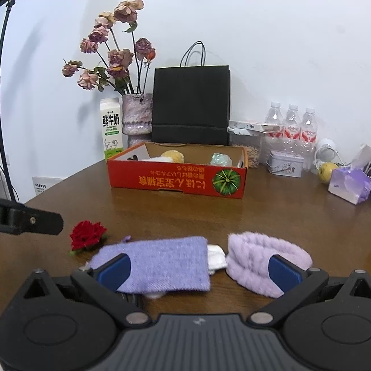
Prompt: From where this photo was taken, how far away is the white wall socket at (x=46, y=183)? Reply in plain English.
Response: The depth at the white wall socket at (x=46, y=183) is 1.13 metres.

Prompt: What depth does the camera see the plain white wall at (x=300, y=51) at? Reply in plain English.
Response: The distance from the camera to the plain white wall at (x=300, y=51) comes out to 0.56 metres.

Prompt: I'm trying to tell which is farther from the camera, the surface at (x=148, y=298) or the surface at (x=260, y=168). Reply in plain English.
Response: Of the surface at (x=148, y=298) and the surface at (x=260, y=168), the one with the larger depth is the surface at (x=260, y=168).

Prompt: Which one is more distant from the lens: the surface at (x=76, y=281) or the surface at (x=213, y=195)? Reply in plain English.
Response: Ranking the surface at (x=76, y=281) and the surface at (x=213, y=195) by depth, the farther comes out as the surface at (x=213, y=195).

Prompt: Is the surface at (x=252, y=283) nearer to the camera than the surface at (x=195, y=50), or the other way round? Reply in plain English.
Response: Looking at the surface at (x=195, y=50) and the surface at (x=252, y=283), what sits nearer the lens is the surface at (x=252, y=283).

